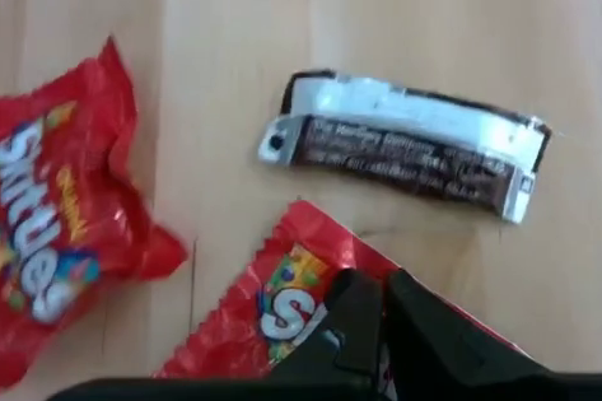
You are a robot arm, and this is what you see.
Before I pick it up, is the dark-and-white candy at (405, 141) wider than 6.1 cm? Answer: nope
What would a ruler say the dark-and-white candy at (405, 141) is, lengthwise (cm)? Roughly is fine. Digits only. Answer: 7
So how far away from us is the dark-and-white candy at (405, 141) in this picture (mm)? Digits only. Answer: 109
